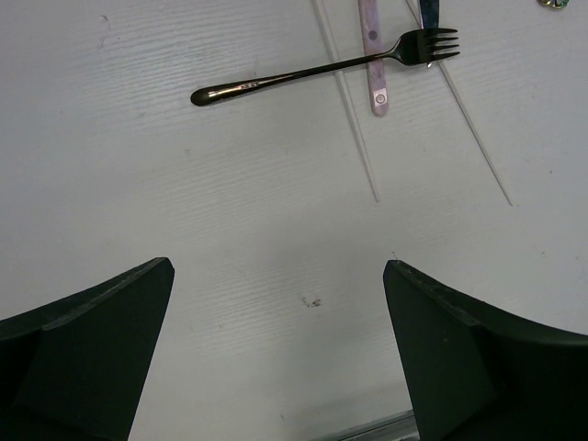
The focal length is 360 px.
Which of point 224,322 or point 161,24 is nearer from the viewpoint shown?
point 161,24

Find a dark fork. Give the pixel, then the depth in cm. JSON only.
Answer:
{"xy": [321, 69], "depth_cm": 26.6}

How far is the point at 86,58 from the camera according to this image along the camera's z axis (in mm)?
251

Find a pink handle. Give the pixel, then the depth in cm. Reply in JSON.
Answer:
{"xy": [378, 81], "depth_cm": 27.4}

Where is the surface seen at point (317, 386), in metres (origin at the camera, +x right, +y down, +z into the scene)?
(0.025, 0.146, 0.328)

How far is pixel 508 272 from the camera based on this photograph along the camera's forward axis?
1.059 ft

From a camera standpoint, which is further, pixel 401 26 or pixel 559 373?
pixel 401 26

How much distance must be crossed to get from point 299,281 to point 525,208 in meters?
0.21

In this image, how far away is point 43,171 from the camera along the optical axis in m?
0.26

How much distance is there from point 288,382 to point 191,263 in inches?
5.52

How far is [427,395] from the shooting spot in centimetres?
10.4

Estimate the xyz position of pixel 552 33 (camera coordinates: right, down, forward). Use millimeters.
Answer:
(207, -152, 281)

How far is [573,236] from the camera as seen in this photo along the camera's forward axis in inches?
12.67

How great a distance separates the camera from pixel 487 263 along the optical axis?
31.9cm

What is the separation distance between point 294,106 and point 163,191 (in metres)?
0.12

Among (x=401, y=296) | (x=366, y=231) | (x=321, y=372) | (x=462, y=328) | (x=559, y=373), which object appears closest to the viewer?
(x=559, y=373)

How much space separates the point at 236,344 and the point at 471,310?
25.2cm

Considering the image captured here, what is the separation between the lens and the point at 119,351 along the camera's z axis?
0.11m

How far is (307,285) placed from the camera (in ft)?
1.00
